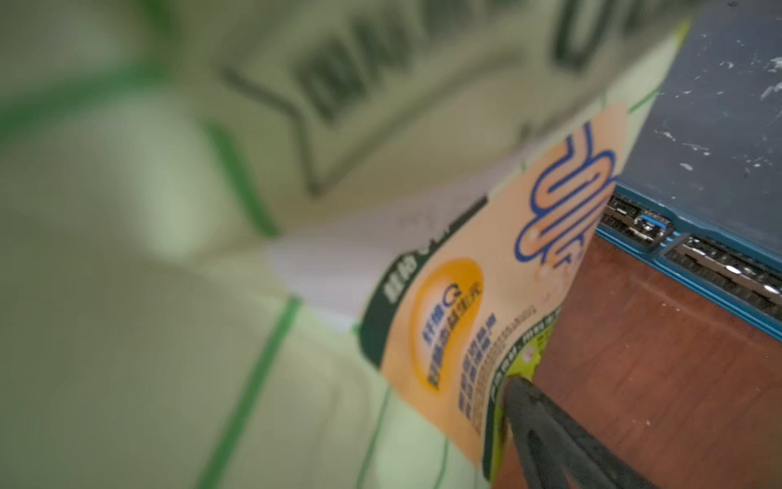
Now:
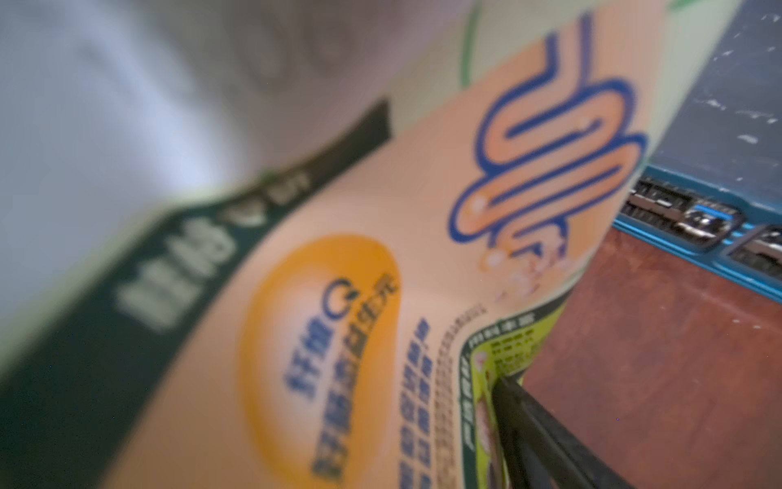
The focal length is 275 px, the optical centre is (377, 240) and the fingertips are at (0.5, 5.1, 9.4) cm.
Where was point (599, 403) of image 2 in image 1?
[556, 359]
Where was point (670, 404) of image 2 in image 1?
[607, 361]
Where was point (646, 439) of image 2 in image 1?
[586, 384]
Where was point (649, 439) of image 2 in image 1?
[588, 385]
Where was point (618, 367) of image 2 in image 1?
[574, 334]
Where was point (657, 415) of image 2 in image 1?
[596, 368]
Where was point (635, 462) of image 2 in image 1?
[575, 399]
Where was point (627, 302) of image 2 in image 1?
[588, 287]
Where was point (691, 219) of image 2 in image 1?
[638, 225]
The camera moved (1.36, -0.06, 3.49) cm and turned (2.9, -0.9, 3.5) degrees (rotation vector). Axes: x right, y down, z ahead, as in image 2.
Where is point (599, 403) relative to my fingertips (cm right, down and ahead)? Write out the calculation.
Match in image 1: (556, 359)
Lens distortion: small
Corrected for the turn = (556, 359) rotated by (-2.9, 0.9, -3.5) degrees = (574, 366)
Shift in y = 366 − 403 = -37 px
Pixels from centre = 366 − 240 = 126 px
Depth = (focal length × move down − pixels from centre × move ahead) / shift = (275 × (-0.06) − 126 × 3.49) / (-37) = (-16.5 − 439.74) / (-37) = -456.24 / (-37) = 12.3 cm
Right of the camera ≈ 10.0 cm
Down from the camera ≈ 6.9 cm
From the fingertips = (right, down, depth) − fingertips = (10.0, 6.9, 12.3) − (0.5, 5.1, 9.4) = (9.5, 1.8, 2.9) cm
Between the fingers? no
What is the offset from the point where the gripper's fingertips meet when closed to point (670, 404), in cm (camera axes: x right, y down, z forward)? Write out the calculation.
Match in image 1: (607, 361)
Lens distortion: small
Corrected for the turn = (607, 361) rotated by (-2.9, 0.9, -3.5) degrees = (628, 365)
Shift in x = 628 − 670 = -42 px
Pixels from centre = 628 − 377 = 251 px
Depth = (focal length × move right − pixels from centre × move ahead) / shift = (275 × 1.36 − 251 × 3.49) / (-42) = (374 − 875.99) / (-42) = -501.99 / (-42) = 12.0 cm
Right of the camera ≈ 12.9 cm
Down from the camera ≈ 6.7 cm
From the fingertips = (right, down, depth) − fingertips = (12.9, 6.7, 12.0) − (0.5, 5.1, 9.4) = (12.4, 1.6, 2.6) cm
Between the fingers? no
